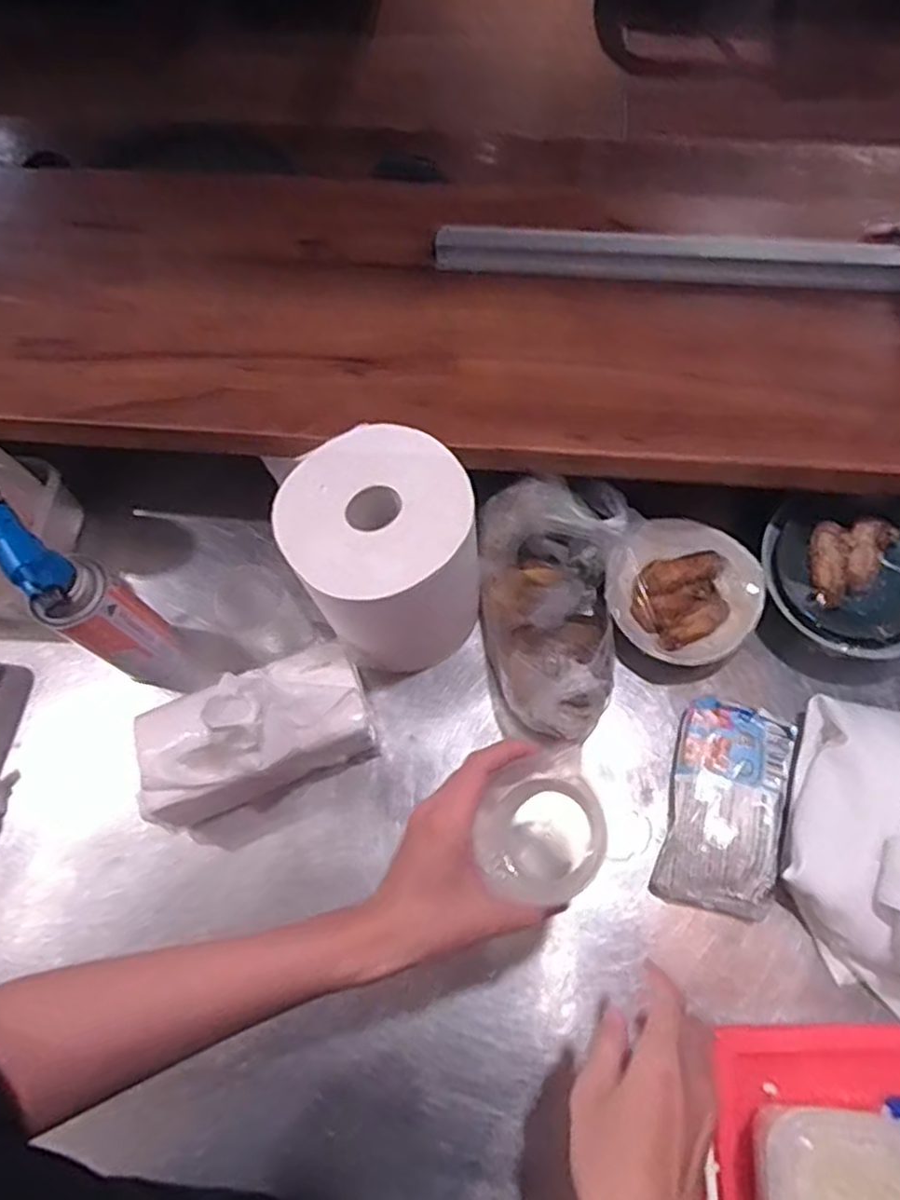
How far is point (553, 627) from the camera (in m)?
0.589
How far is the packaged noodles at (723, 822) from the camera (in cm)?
65.3
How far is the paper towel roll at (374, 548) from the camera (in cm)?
65.7
